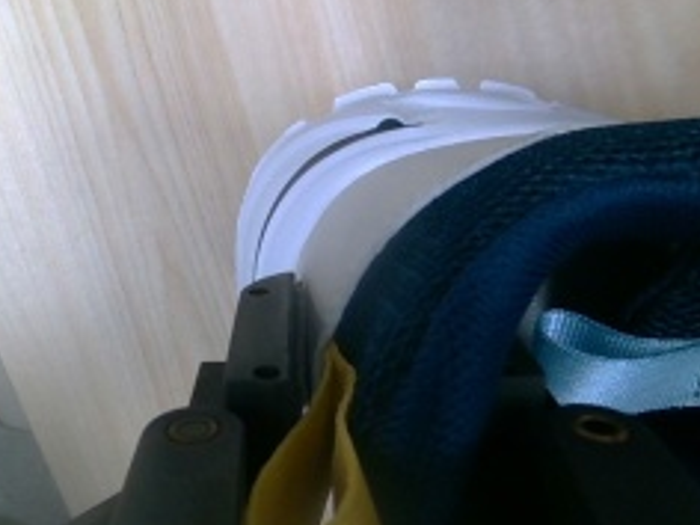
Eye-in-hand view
hey which is further back, the point at (13,114) or the point at (630,511)
A. the point at (13,114)
B. the point at (630,511)
-> A.
hey which is further back, the point at (428,28) or the point at (114,479)
A. the point at (428,28)
B. the point at (114,479)
-> B.
hey which is further back, the point at (384,298) or the point at (306,90)
A. the point at (306,90)
B. the point at (384,298)
-> A.
